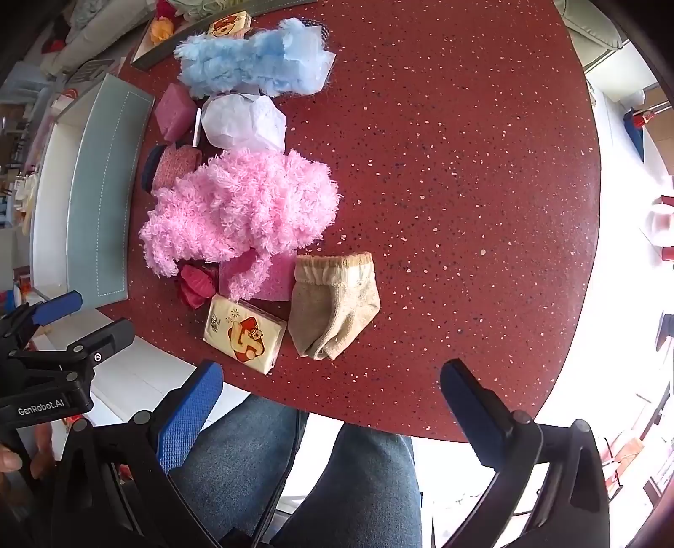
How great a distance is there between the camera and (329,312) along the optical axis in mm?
166

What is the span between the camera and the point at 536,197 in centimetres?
16.7

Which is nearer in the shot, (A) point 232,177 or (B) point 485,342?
(A) point 232,177

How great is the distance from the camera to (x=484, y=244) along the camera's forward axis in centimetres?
18.5

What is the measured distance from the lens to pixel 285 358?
0.228 metres

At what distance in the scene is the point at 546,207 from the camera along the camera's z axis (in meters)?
0.166

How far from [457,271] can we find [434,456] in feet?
3.650

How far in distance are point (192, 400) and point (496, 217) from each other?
23.6 cm

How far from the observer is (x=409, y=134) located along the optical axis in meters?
0.182

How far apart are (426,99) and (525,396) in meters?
0.301

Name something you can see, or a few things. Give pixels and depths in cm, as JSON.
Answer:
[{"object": "beige sock", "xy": [337, 308], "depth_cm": 16.1}, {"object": "pink sponge", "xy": [274, 278], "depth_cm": 17.8}, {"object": "tissue pack", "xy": [244, 333], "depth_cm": 18.4}, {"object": "table", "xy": [464, 211], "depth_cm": 18.4}, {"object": "red flower", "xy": [196, 285], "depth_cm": 16.6}, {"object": "pink fluff", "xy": [240, 211], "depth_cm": 14.0}]

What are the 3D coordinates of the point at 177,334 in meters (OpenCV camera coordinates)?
(-0.161, 0.049, 0.238)

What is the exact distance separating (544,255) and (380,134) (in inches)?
7.12

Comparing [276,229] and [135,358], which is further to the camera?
[135,358]

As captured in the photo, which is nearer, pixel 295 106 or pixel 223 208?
pixel 223 208

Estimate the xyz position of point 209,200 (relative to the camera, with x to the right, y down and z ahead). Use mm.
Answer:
(-73, -52, 138)

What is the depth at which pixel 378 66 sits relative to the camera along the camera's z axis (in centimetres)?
17.4

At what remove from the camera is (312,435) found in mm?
907
